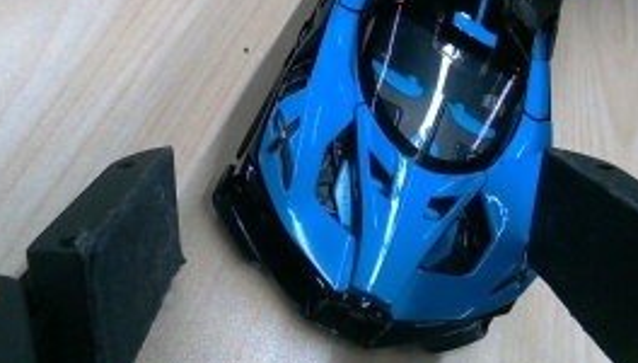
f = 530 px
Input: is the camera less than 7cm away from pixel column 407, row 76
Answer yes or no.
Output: no
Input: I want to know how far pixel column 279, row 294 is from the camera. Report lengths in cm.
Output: 11.0cm
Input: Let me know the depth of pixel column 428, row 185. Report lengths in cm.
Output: 10.6cm
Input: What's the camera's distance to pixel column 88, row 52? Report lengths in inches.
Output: 4.7in
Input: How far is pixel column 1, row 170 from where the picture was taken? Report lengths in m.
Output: 0.101m
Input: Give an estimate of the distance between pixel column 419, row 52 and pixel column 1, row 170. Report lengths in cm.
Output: 8.9cm
